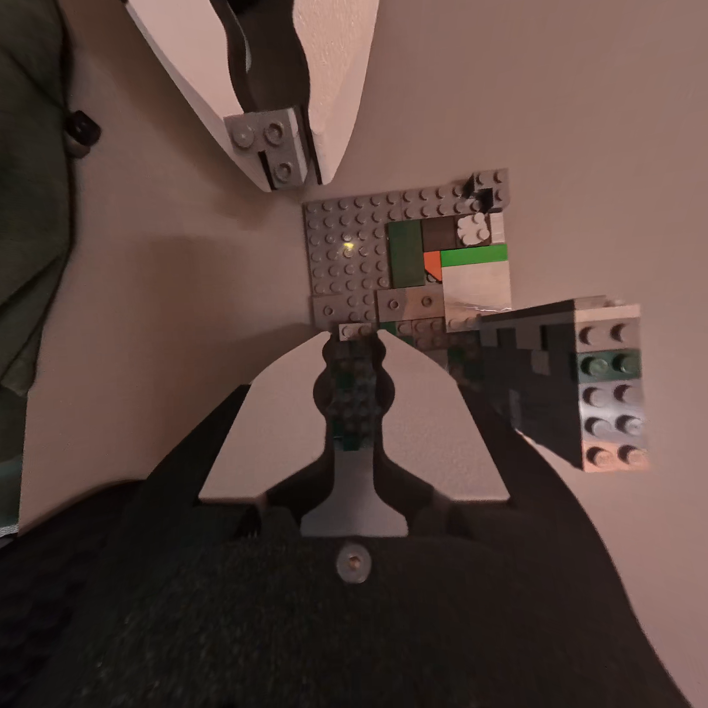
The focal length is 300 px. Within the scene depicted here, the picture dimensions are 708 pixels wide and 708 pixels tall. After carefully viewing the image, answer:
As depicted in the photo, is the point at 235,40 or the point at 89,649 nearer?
the point at 89,649

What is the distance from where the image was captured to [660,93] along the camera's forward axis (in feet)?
0.466

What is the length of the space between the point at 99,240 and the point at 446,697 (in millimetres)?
221

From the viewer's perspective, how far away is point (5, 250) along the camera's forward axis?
0.447 feet

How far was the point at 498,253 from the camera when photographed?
0.146m

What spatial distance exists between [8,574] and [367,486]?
0.619ft

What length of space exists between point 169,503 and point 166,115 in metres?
0.192

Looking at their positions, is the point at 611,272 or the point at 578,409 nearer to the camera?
the point at 578,409

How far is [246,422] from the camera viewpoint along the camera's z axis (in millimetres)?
81

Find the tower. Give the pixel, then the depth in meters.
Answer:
(574,379), 0.082 meters

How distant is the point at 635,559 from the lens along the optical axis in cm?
15.4

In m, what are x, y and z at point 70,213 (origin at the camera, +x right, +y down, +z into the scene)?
(-0.155, -0.077, 0.162)

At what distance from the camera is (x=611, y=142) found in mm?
144

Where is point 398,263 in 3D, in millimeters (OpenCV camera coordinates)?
(22, -45, 148)

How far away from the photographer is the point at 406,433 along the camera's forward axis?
0.078m

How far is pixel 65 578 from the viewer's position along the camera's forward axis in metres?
0.151

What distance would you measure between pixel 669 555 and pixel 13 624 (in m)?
0.340

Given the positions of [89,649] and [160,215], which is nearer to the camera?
[89,649]
